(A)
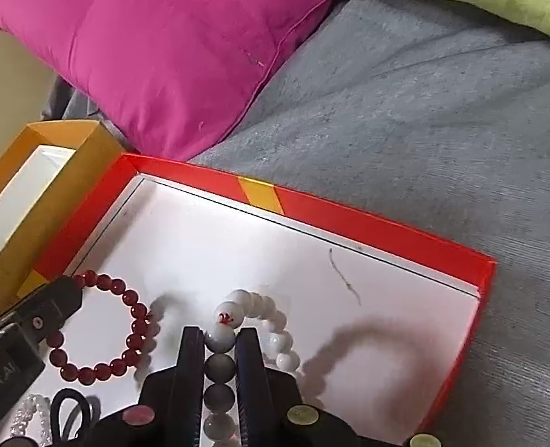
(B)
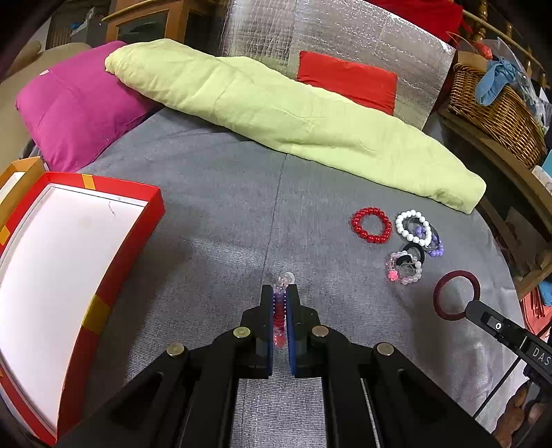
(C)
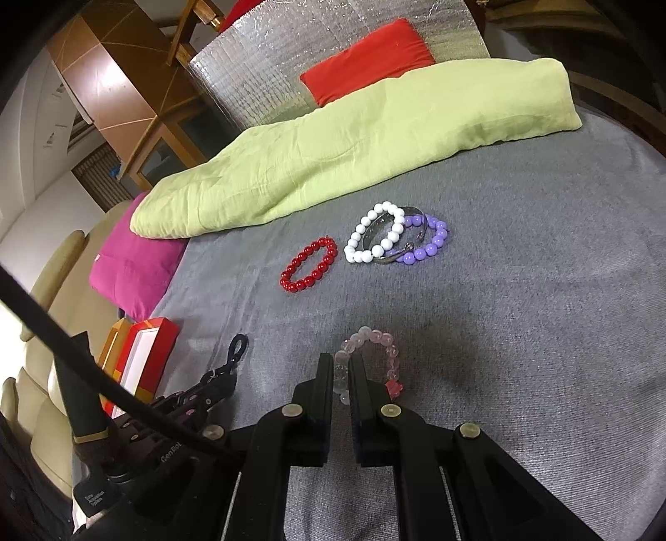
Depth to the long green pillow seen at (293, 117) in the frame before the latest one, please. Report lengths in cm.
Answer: 29
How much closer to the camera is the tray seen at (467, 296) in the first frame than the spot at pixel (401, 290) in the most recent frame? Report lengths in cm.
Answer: 3
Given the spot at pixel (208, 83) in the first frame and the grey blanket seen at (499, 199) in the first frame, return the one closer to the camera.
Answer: grey blanket seen at (499, 199) in the first frame
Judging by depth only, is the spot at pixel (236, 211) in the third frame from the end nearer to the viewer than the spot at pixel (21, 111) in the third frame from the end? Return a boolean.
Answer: true
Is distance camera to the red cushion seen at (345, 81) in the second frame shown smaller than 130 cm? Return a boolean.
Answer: true
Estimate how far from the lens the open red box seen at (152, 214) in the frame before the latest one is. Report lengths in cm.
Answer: 17
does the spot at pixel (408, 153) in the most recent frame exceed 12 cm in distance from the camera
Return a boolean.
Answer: true
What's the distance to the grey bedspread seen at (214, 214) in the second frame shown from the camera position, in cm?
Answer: 21
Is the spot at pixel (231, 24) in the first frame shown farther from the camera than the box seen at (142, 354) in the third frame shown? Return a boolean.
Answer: false
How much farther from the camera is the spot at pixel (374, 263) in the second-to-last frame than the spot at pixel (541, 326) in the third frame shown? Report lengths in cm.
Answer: 10
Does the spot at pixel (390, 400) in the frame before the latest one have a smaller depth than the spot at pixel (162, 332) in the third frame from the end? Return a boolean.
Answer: true
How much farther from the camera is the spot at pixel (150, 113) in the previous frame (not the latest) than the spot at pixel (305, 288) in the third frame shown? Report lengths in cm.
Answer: 9
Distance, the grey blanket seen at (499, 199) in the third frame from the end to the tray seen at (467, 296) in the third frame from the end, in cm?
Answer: 6
